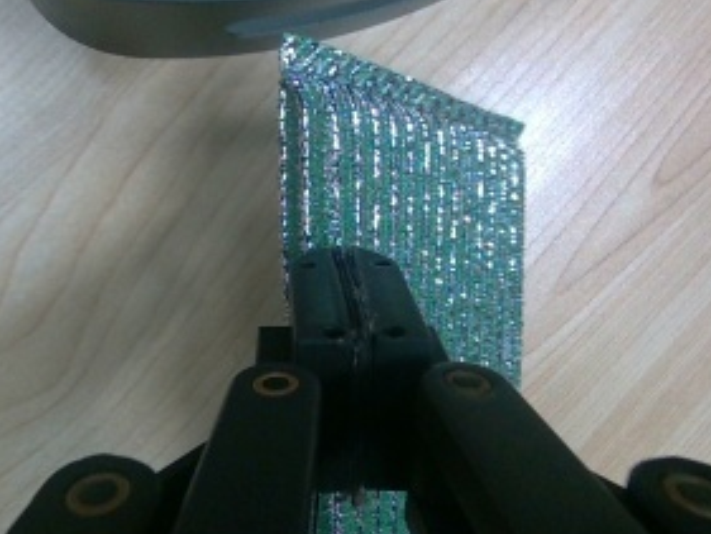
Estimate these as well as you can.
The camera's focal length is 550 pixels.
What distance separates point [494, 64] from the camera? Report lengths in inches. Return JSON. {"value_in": 6.7}
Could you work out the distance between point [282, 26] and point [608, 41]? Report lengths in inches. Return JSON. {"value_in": 4.6}
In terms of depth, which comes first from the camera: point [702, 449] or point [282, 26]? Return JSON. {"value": "point [282, 26]"}
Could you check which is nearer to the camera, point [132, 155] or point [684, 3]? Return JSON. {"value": "point [132, 155]"}
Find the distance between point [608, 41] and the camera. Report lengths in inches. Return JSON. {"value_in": 7.2}
